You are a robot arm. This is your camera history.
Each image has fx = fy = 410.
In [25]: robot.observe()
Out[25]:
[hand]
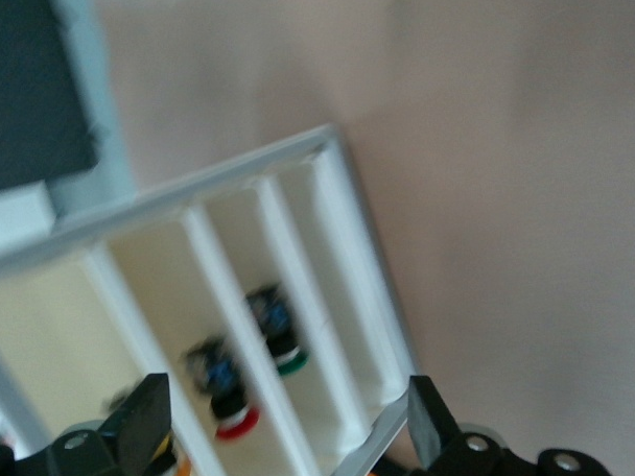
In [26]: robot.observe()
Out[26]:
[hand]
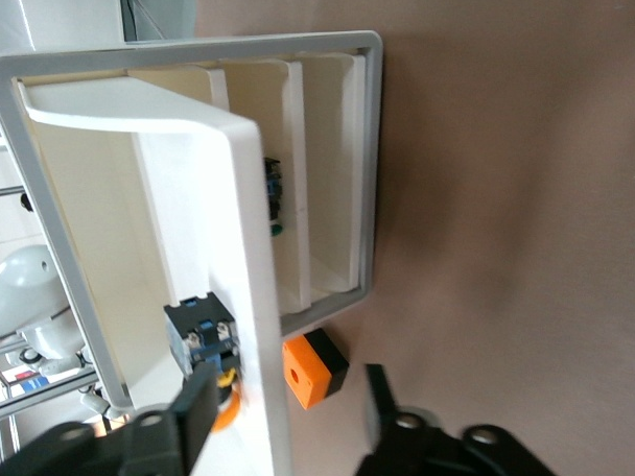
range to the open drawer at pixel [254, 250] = 17 centimeters
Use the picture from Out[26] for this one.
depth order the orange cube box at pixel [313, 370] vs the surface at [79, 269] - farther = the orange cube box at pixel [313, 370]
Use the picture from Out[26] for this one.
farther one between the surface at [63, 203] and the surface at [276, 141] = the surface at [276, 141]
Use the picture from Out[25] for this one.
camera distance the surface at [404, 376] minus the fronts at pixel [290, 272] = 6 centimeters
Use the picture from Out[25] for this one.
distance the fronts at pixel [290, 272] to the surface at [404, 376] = 17 centimeters
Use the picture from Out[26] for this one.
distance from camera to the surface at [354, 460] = 63 centimeters
